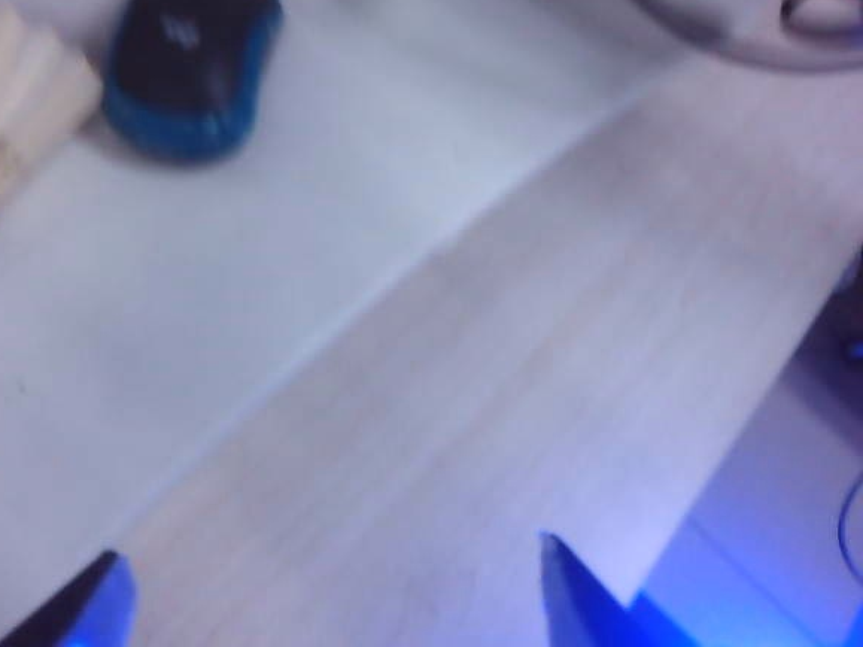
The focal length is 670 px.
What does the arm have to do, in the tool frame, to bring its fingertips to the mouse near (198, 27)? 6.3 cm to the left; 4.4 cm up; 18.9 cm forward.
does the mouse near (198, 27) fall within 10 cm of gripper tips No.
